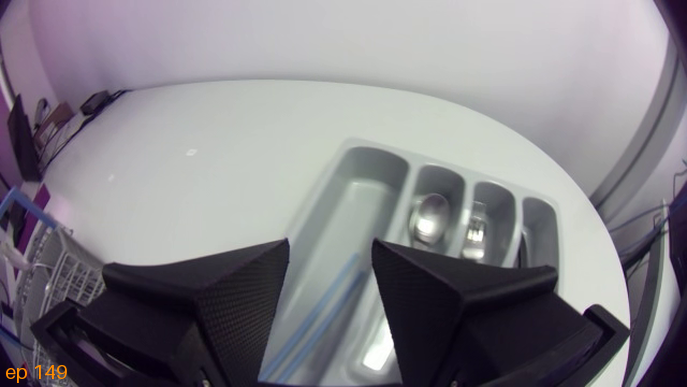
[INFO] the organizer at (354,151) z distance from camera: 28.1 cm
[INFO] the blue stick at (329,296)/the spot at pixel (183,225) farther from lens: The spot at pixel (183,225)
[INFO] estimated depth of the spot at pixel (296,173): 33.6 cm
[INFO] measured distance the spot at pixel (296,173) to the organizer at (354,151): 9.7 cm
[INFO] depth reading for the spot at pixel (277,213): 29.5 cm
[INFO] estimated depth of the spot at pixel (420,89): 47.6 cm
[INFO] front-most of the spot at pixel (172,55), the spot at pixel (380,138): The spot at pixel (380,138)
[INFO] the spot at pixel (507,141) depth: 35.8 cm
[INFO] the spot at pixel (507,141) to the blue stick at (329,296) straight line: 39.3 cm
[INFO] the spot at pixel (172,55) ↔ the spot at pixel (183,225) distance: 59.5 cm
